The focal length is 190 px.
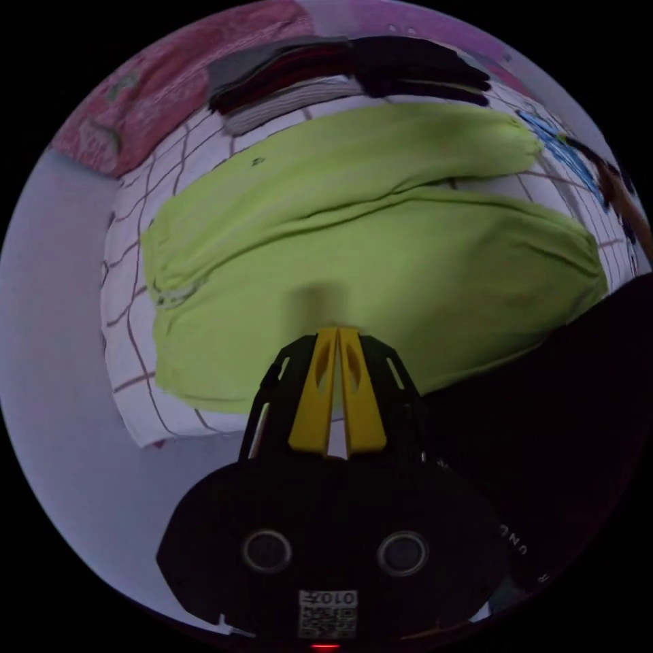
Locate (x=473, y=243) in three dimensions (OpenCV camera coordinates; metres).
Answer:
(0.205, -0.129, 0.206)

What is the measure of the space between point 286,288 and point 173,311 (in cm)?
23.6

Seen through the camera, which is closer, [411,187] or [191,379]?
[411,187]

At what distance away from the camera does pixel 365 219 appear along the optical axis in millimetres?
218

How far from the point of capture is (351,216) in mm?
218

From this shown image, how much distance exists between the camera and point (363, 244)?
0.725 ft

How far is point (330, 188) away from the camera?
0.216m

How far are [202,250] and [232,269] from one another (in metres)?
0.084

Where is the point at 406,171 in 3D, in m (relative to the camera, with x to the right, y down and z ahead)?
(0.113, -0.239, 0.206)

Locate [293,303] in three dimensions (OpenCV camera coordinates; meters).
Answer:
(-0.047, -0.039, 0.237)

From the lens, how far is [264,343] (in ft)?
0.794

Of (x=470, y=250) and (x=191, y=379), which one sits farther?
(x=191, y=379)

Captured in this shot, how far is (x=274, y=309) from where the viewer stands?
24.0 centimetres

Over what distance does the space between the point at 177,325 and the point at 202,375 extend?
104 mm

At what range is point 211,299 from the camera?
26.1 cm

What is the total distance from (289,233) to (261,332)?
0.452ft

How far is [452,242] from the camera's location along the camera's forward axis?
210mm

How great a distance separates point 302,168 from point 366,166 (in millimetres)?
98

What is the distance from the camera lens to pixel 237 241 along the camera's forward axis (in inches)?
9.55

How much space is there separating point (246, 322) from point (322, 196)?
0.660 feet
